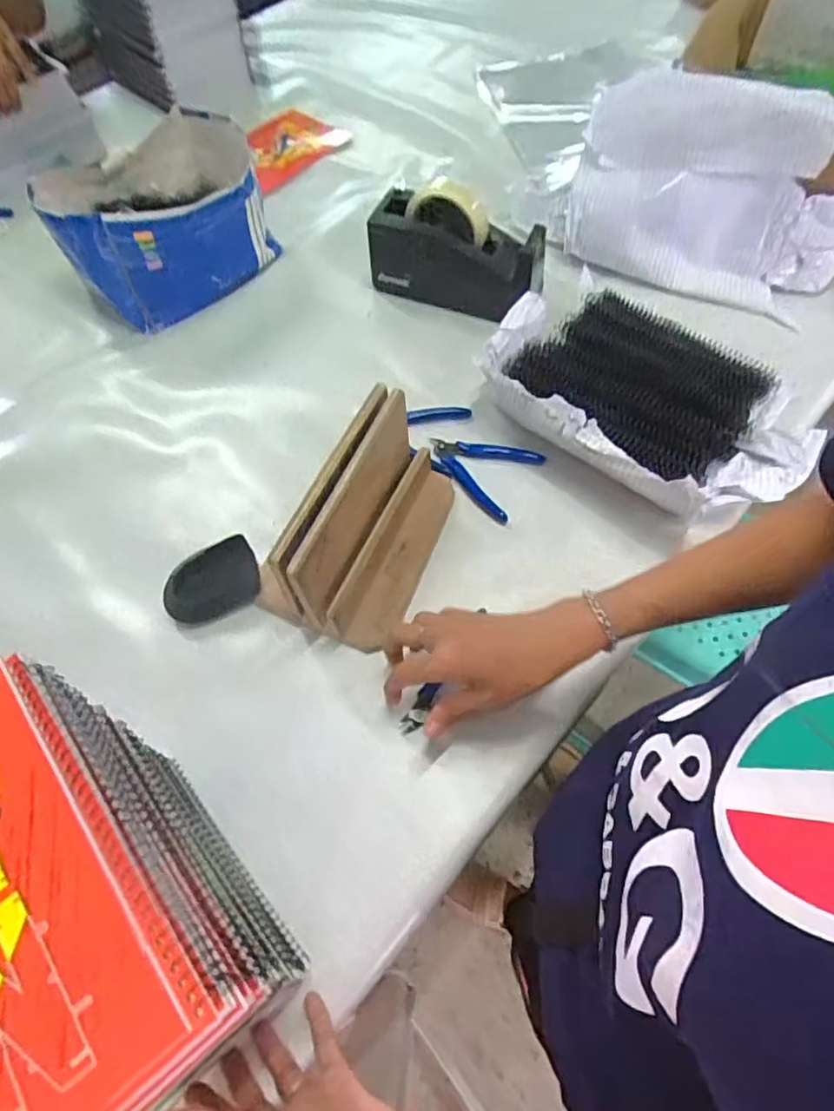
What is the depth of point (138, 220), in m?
0.672
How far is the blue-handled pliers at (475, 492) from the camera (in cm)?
63.6
